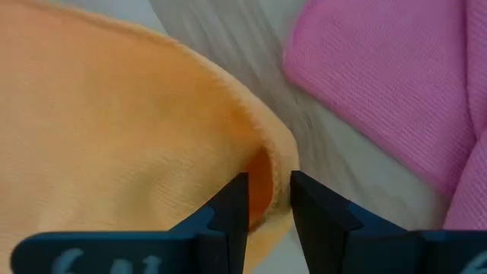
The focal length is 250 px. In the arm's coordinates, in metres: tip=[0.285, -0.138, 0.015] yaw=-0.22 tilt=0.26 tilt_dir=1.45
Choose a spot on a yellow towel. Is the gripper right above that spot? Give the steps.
Yellow towel: at (134, 128)
Going straight down, the gripper lands at: (268, 182)
Error right in the image: about -0.069 m
Error up in the image: about 0.024 m
Image right, in the arm's axes = (cos(yaw), sin(yaw)) = (cos(-0.22), sin(-0.22)) = (0.976, -0.218)
Image up, in the arm's axes = (-sin(yaw), cos(yaw)) = (0.218, 0.976)
Move = error right * image right + error up * image up = -0.069 * (0.976, -0.218) + 0.024 * (0.218, 0.976) = (-0.062, 0.038) m
Goal = tip + move = (0.285, -0.138) + (-0.062, 0.038) = (0.223, -0.100) m
Distance to move = sqrt((-0.062)^2 + 0.038^2) = 0.073 m
Lined up (within 0.02 m)? 0.073 >= 0.02, so no
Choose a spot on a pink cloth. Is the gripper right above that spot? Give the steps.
Pink cloth: at (386, 56)
Going straight down, the gripper lands at: (268, 182)
Error right in the image: about 0.057 m
Error up in the image: about 0.058 m
Image right, in the arm's axes = (cos(yaw), sin(yaw)) = (cos(-0.22), sin(-0.22)) = (0.976, -0.218)
Image up, in the arm's axes = (-sin(yaw), cos(yaw)) = (0.218, 0.976)
Move = error right * image right + error up * image up = 0.057 * (0.976, -0.218) + 0.058 * (0.218, 0.976) = (0.068, 0.044) m
Goal = tip + move = (0.285, -0.138) + (0.068, 0.044) = (0.353, -0.094) m
Distance to move = sqrt(0.068^2 + 0.044^2) = 0.081 m
Lined up (within 0.02 m)? 0.081 >= 0.02, so no
